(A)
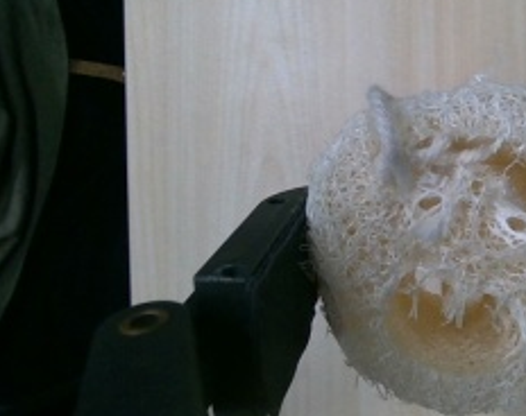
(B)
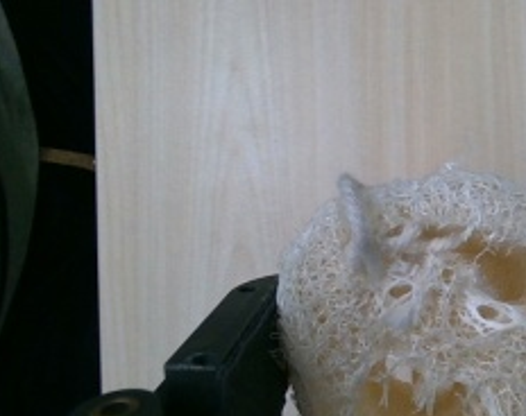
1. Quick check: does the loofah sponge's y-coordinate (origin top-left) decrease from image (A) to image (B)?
no
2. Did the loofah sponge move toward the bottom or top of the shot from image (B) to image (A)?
top
